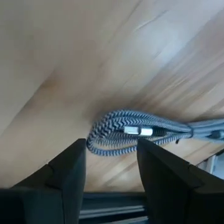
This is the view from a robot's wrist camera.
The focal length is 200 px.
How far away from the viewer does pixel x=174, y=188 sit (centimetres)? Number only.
6.9
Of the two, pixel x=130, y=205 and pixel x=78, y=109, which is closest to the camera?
pixel x=78, y=109
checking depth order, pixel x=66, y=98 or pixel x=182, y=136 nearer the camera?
pixel x=66, y=98
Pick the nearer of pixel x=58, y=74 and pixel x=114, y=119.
pixel x=58, y=74
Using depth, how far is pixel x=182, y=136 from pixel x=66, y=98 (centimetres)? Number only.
10.9
